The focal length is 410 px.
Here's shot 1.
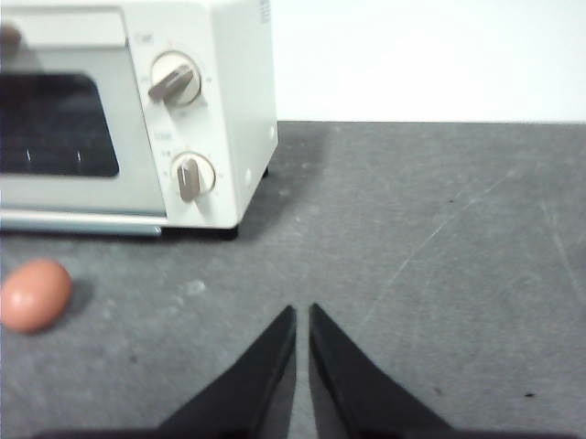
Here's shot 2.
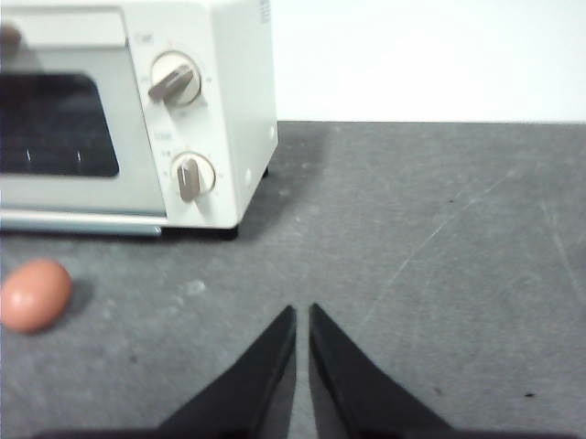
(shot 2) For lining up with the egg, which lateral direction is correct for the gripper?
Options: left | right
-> left
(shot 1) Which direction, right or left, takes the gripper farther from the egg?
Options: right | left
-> right
